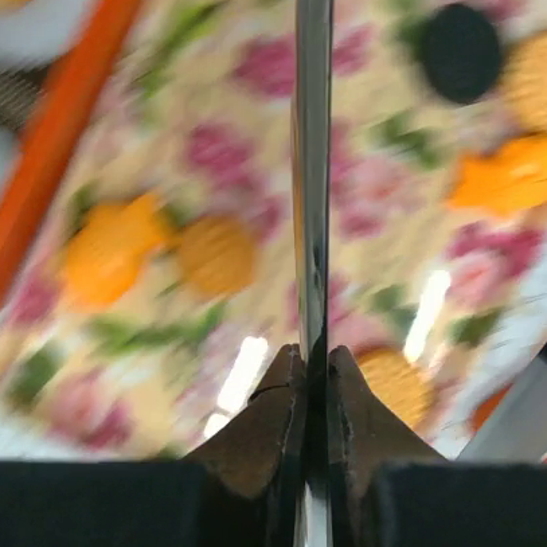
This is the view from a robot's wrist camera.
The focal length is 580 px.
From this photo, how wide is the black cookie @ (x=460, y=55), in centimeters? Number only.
4.0

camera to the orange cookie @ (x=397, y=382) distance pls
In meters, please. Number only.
0.296

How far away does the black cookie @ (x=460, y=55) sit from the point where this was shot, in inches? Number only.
10.7

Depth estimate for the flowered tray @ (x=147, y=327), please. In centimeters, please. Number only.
28.9

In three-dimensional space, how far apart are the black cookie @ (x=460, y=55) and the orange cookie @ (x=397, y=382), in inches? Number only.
6.4

